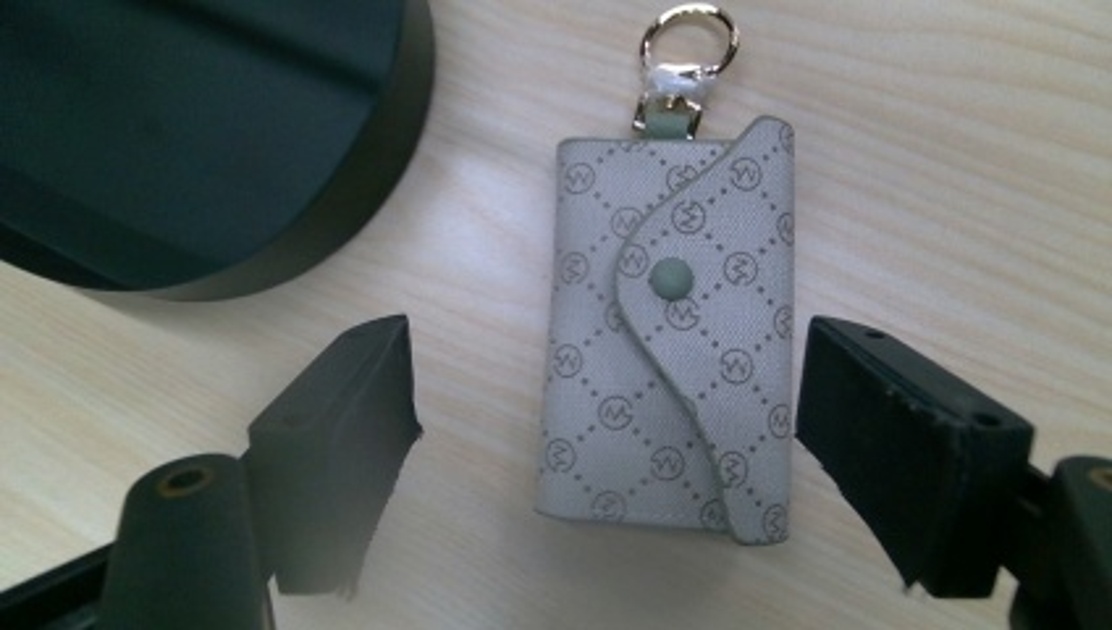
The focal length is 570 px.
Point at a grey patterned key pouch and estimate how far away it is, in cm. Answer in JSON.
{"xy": [664, 450], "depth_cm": 14.3}
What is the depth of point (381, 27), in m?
0.179
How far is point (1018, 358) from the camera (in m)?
0.157
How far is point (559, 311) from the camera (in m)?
0.151
